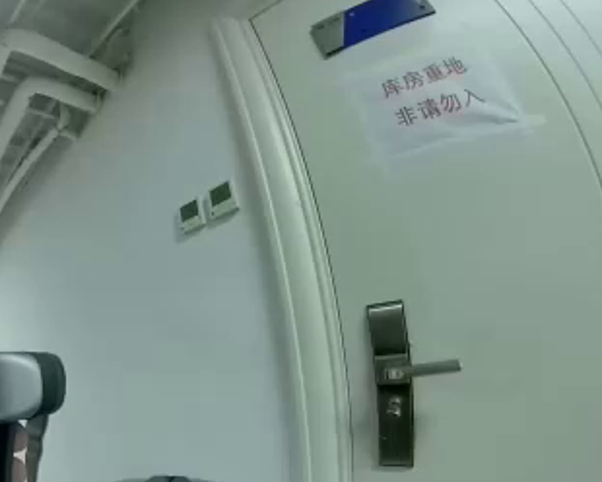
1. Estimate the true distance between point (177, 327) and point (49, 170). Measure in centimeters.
132.9 cm
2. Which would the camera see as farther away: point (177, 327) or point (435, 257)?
point (177, 327)
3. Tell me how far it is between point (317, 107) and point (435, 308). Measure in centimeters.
51.2 cm
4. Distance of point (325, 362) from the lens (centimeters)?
62.4 cm
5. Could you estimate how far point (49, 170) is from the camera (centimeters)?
129.3 cm
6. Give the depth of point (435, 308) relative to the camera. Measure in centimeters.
58.5 cm
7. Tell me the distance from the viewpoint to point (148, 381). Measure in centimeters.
78.7 cm
